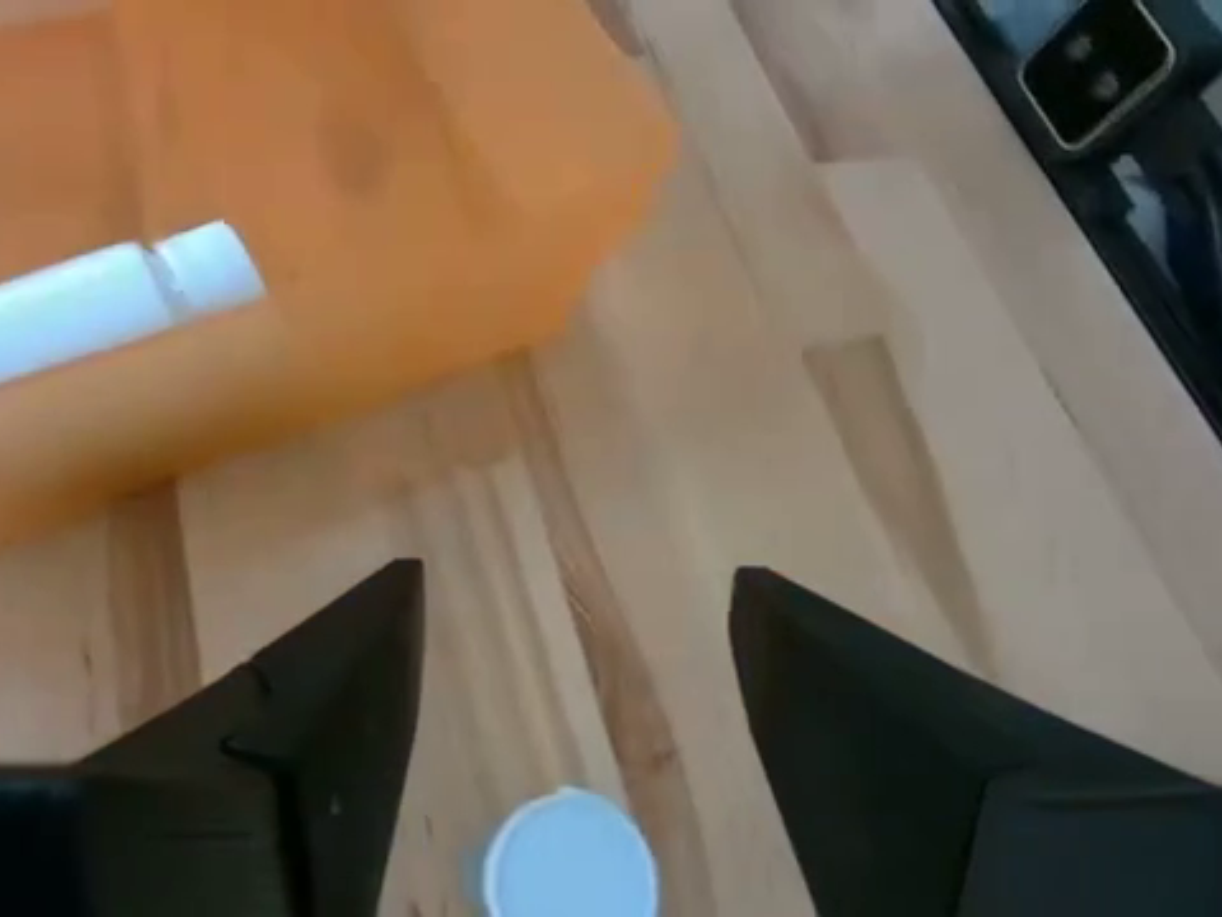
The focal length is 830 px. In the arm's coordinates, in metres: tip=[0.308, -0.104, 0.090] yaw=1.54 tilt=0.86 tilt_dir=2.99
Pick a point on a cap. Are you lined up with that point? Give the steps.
Cap: pixel (568, 854)
Spot straight below the gripper: (502, 742)
Gap right in the picture ~ 0.004 m
Gap up in the picture ~ -0.028 m
Picture right, in the arm's axes = (cos(yaw), sin(yaw)) = (cos(1.54), sin(1.54)) = (0.031, 1.000)
Picture up, in the arm's axes = (-sin(yaw), cos(yaw)) = (-1.000, 0.031)
Move = gap right * picture right + gap up * picture up = 0.004 * (0.031, 1.000) + (-0.028) * (-1.000, 0.031) = (0.028, 0.003) m
New position = tip + move = (0.308, -0.104) + (0.028, 0.003) = (0.336, -0.101) m
Length of the move = sqrt(0.028**2 + 0.003**2) = 0.028 m
Lined up (within 0.02 m)? 0.028 >= 0.02, so no
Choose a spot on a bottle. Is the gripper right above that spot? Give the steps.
Bottle: pixel (98, 301)
Spot straight below the gripper: (502, 742)
Gap right in the picture ~ -0.094 m
Gap up in the picture ~ 0.079 m
Picture right, in the arm's axes = (cos(yaw), sin(yaw)) = (cos(1.54), sin(1.54)) = (0.031, 1.000)
Picture up, in the arm's axes = (-sin(yaw), cos(yaw)) = (-1.000, 0.031)
Move = gap right * picture right + gap up * picture up = -0.094 * (0.031, 1.000) + 0.079 * (-1.000, 0.031) = (-0.082, -0.092) m
New position = tip + move = (0.308, -0.104) + (-0.082, -0.092) = (0.226, -0.196) m
Length of the move = sqrt((-0.082)**2 + (-0.092)**2) = 0.123 m
Lined up (within 0.02 m)? 0.123 >= 0.02, so no
